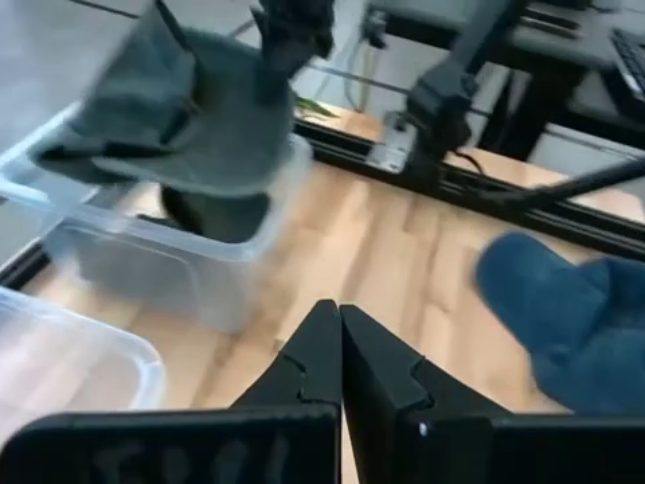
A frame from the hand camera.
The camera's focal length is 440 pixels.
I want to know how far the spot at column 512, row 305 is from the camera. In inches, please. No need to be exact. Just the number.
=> 20
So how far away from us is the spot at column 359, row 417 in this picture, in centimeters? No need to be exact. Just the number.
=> 8
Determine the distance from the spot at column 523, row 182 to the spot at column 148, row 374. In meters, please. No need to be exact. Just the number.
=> 0.66
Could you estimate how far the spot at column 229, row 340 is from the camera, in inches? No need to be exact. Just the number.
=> 18
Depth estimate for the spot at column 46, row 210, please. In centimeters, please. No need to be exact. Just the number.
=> 35
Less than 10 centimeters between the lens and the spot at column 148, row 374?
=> No
